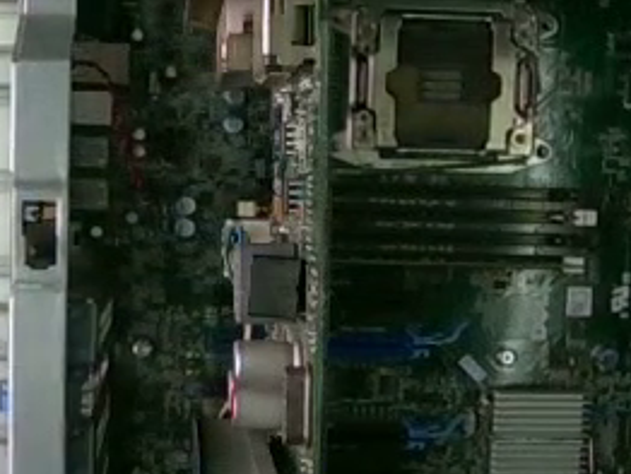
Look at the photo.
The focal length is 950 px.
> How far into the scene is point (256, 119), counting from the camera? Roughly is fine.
42 cm
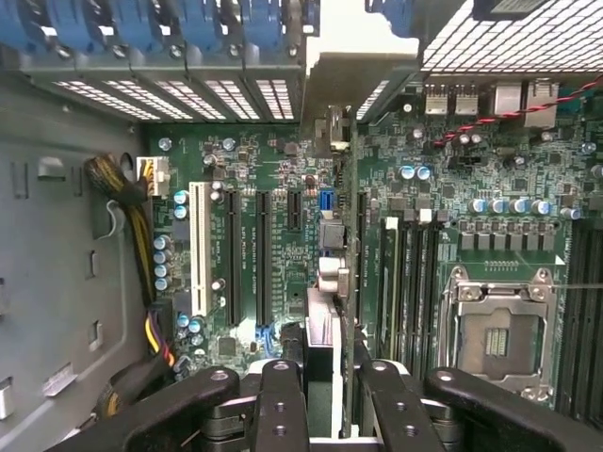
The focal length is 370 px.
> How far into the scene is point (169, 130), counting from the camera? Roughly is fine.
24 cm
